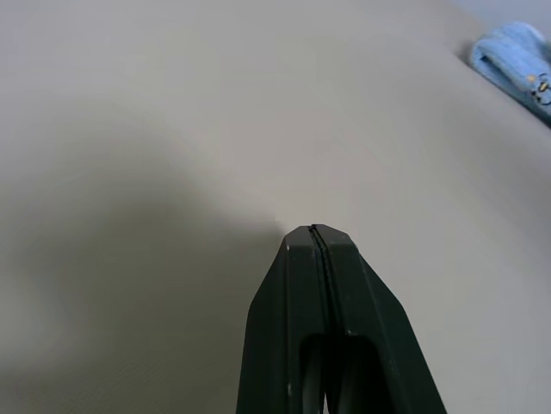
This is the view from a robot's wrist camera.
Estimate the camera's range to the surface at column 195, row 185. The depth is 0.125 m.
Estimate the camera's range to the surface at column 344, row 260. The depth is 0.070 m.
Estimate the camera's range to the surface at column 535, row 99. The depth is 0.316 m.
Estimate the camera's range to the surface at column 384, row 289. The depth is 0.066 m.
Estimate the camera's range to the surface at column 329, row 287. The depth is 0.065 m.
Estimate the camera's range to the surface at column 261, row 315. The depth is 0.062 m.
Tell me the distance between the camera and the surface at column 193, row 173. The camera is 0.128 m from the surface at column 193, row 173.
